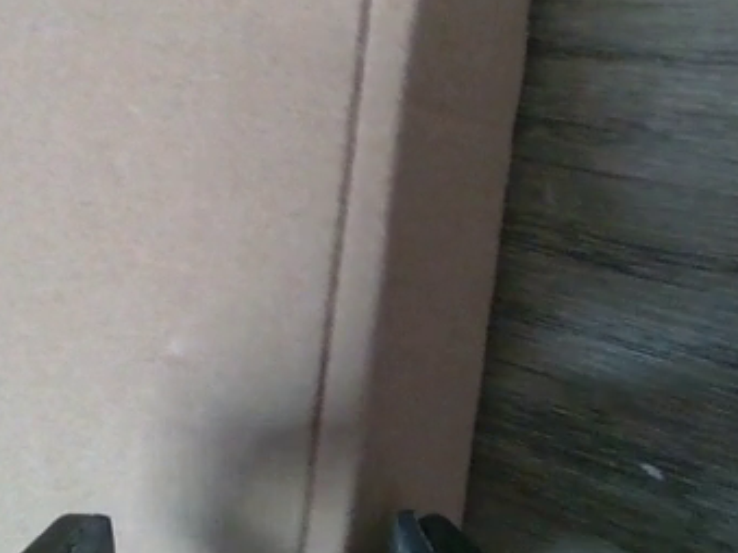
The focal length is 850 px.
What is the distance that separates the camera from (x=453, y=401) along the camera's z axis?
0.110 m

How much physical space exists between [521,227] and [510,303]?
0.010 m

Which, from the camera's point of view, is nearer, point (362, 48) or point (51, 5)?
point (362, 48)

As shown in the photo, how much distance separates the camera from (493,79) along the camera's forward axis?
107mm

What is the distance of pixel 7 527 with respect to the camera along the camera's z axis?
0.128 metres

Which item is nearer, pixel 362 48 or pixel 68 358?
pixel 362 48

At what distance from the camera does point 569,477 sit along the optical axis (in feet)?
0.367

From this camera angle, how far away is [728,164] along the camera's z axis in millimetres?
102

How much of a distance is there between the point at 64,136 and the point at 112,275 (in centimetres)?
2.2

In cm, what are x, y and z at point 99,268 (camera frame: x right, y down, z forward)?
(-3.7, -0.1, 11.4)

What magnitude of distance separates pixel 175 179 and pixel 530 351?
0.051 meters

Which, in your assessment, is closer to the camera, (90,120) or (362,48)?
(362,48)

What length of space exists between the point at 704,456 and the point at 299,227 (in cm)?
5.3

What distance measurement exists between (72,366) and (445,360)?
5.2 cm

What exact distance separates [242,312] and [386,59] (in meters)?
0.033

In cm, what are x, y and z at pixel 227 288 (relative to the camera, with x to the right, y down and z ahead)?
(-1.7, 0.1, 10.2)

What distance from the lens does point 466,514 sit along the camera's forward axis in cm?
11.9

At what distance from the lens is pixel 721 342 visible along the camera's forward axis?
102 mm

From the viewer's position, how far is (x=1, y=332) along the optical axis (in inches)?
4.97

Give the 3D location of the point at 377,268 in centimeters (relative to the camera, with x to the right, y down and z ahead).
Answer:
(0.1, -0.1, 9.4)

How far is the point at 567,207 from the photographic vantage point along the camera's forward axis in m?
0.111
